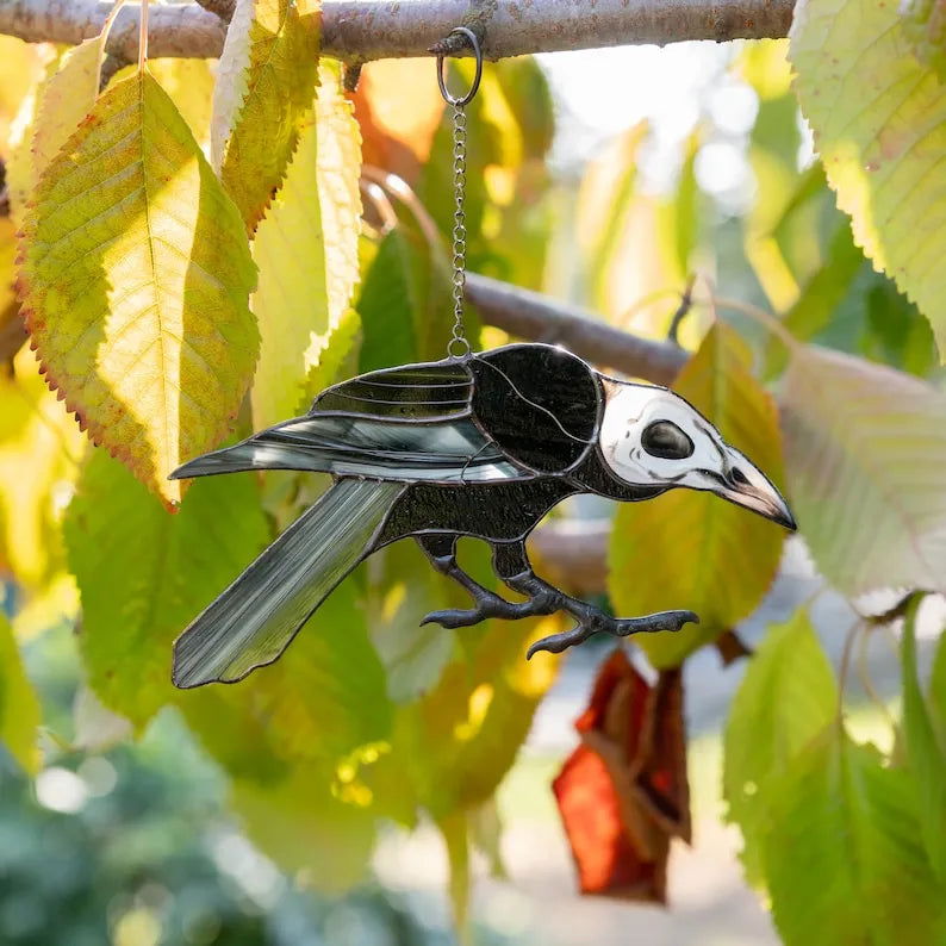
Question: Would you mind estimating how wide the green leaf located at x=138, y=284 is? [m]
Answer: ~0.065 m

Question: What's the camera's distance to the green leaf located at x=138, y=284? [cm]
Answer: ~50.7 cm

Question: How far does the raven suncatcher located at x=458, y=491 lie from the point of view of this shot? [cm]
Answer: ~55.0 cm

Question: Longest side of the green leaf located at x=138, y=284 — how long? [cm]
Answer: ~11.9 cm

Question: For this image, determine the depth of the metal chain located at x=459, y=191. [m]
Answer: ~0.578 m

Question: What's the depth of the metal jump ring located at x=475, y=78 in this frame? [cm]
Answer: ~55.2 cm

